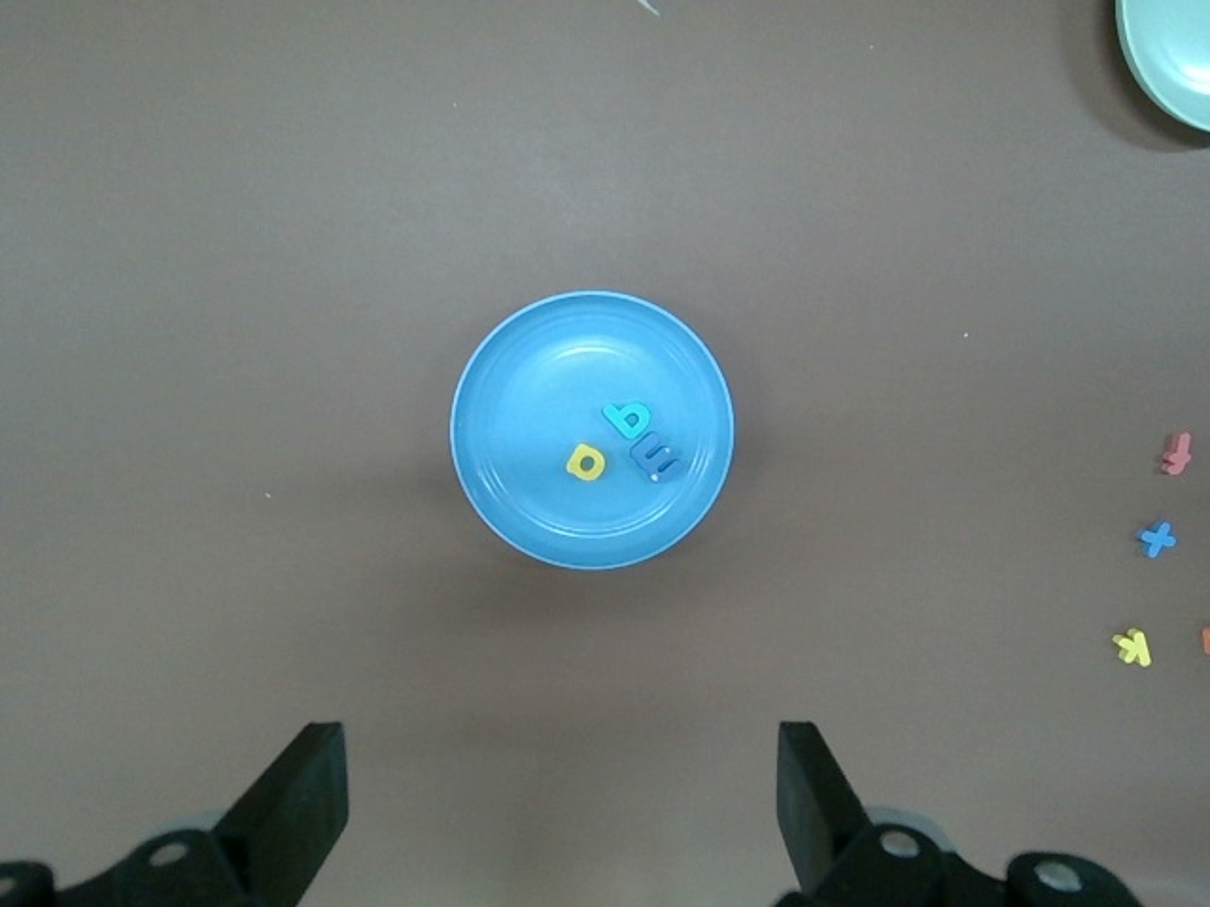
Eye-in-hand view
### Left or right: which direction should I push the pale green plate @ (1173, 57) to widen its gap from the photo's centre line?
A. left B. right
B.

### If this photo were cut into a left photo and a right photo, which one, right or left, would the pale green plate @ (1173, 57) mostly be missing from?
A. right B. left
B.

